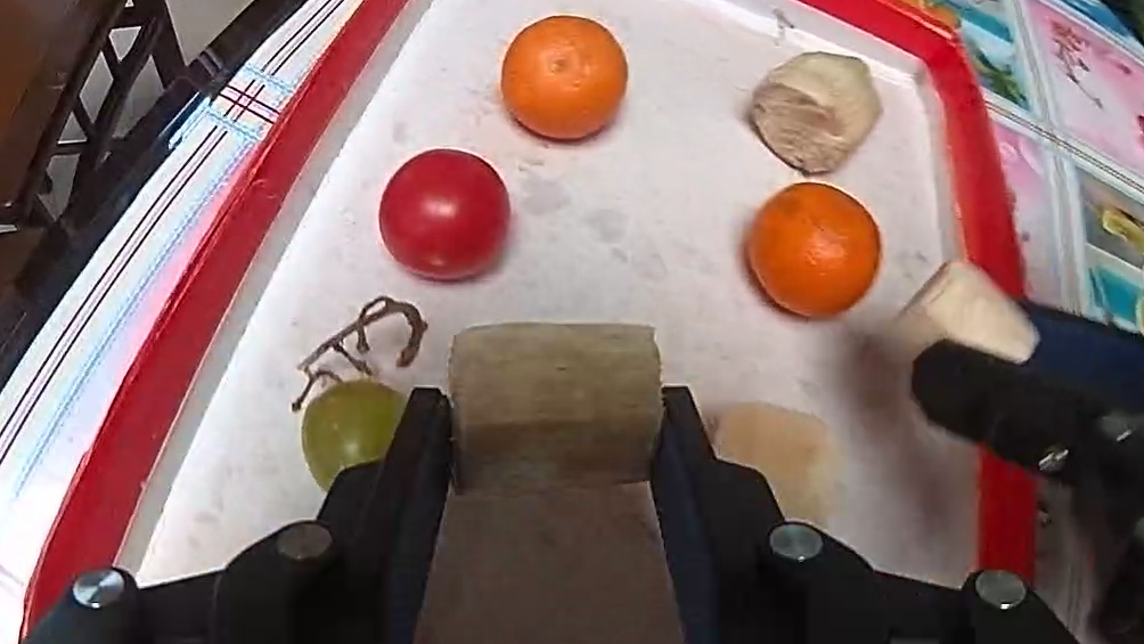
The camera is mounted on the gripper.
Horizontal direction for moving the green fruit at [350, 421] to the beige sugarcane chunk at [553, 406]? (left/right)
=> Right
Suppose the fingers open to 2cm. Is the beige sugarcane chunk at [553, 406] too wide to slip between them? Yes or no?
=> Yes
